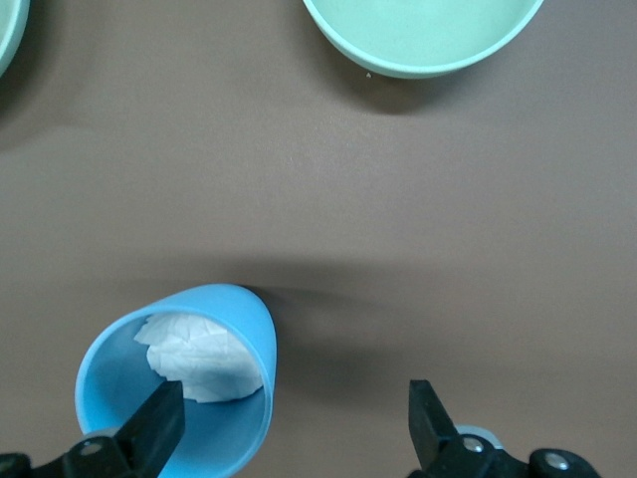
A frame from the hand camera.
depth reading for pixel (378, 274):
256 mm
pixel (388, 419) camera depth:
265 mm
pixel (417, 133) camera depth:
247 mm
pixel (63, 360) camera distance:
256 mm
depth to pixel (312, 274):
255 mm
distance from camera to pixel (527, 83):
246 mm
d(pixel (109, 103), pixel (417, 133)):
196 mm
